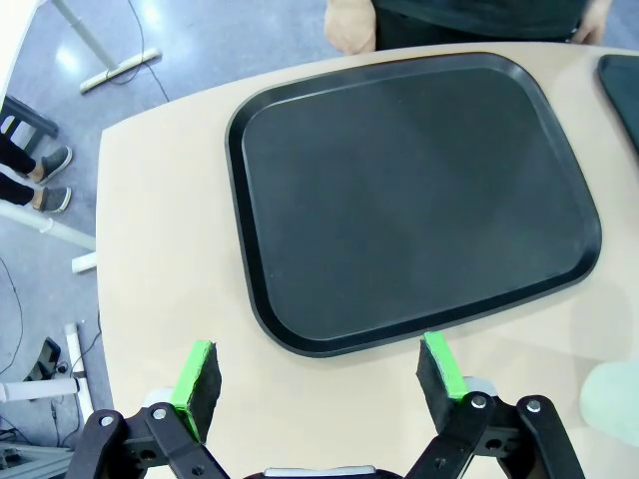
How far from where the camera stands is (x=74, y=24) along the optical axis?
3.676 feet

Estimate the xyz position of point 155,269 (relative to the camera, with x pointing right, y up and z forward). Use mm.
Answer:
(-157, -23, 323)

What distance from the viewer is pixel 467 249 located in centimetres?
30.2

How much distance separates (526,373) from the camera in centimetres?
27.5

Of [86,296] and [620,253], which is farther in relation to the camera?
[86,296]

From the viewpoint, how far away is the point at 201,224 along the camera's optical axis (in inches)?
13.01

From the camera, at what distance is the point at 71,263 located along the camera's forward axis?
1214mm

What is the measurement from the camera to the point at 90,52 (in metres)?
1.529

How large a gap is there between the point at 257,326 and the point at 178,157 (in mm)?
192

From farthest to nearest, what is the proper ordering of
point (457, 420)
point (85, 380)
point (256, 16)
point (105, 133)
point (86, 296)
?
point (256, 16) > point (86, 296) > point (85, 380) > point (105, 133) > point (457, 420)

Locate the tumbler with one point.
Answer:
[615, 401]

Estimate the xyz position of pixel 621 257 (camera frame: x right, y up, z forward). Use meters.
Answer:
(0.321, -0.013, 0.287)

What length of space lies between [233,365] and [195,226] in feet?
0.441

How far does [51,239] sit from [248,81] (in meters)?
1.396

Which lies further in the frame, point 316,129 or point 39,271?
point 39,271

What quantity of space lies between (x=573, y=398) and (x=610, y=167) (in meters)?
0.257

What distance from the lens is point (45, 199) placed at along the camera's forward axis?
4.057 feet

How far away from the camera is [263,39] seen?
4.578 feet
